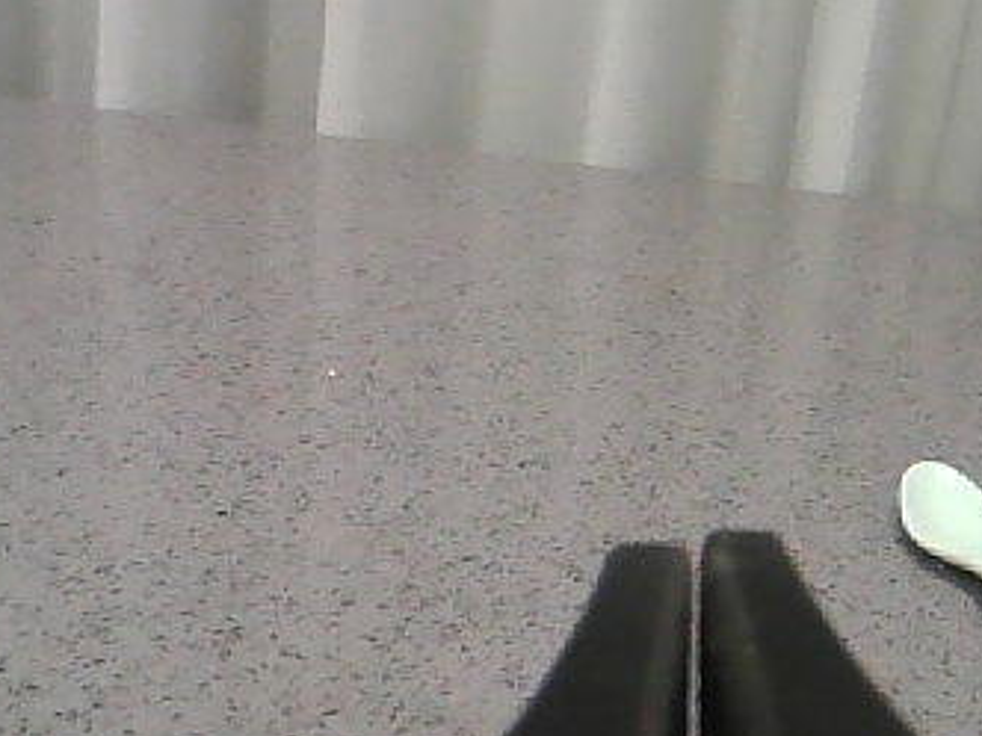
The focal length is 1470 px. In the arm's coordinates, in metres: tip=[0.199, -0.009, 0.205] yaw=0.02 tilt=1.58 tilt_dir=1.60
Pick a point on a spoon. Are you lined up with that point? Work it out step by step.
Spoon: pixel (950, 518)
Going straight down, the gripper lands: below the picture
Error right in the picture ≈ 0.096 m
Error up in the picture ≈ 0.261 m
Picture right, in the arm's axes = (cos(yaw), sin(yaw)) = (cos(0.02), sin(0.02)) = (1.000, 0.020)
Picture up, in the arm's axes = (-sin(yaw), cos(yaw)) = (-0.020, 1.000)
Move = error right · picture right + error up · picture up = 0.096 · (1.000, 0.020) + 0.261 · (-0.020, 1.000) = (0.091, 0.263) m
Target = tip + move = (0.199, -0.009) + (0.091, 0.263) = (0.290, 0.254) m
Length of the move = √(0.091² + 0.263²) = 0.278 m
Lined up (within 0.02 m)? 0.278 ≥ 0.02, so no
